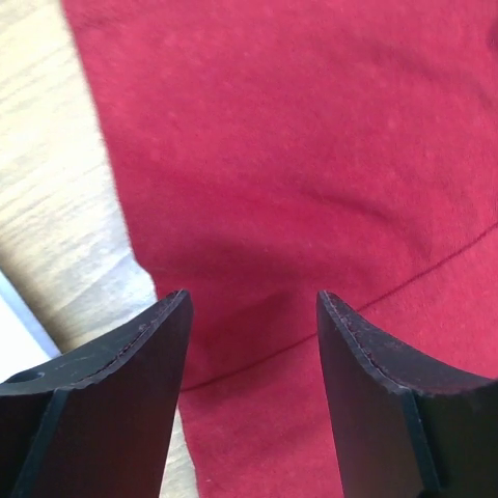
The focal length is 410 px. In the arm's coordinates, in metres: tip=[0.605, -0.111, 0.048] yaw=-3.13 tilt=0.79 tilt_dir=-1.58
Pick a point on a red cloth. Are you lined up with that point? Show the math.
Red cloth: pixel (382, 153)
Spot straight below the gripper: (253, 288)
Error right in the image ≈ 0.053 m
Error up in the image ≈ 0.056 m
Image right, in the arm's axes = (cos(yaw), sin(yaw)) = (cos(-3.13), sin(-3.13)) = (-1.000, -0.012)
Image up, in the arm's axes = (-sin(yaw), cos(yaw)) = (0.012, -1.000)
Move = error right · image right + error up · image up = 0.053 · (-1.000, -0.012) + 0.056 · (0.012, -1.000) = (-0.052, -0.057) m
New position = tip + move = (0.605, -0.111) + (-0.052, -0.057) = (0.553, -0.168) m
Distance to move = √((-0.052)² + (-0.057)²) = 0.077 m
Lined up (within 0.02 m)? 0.077 ≥ 0.02, so no
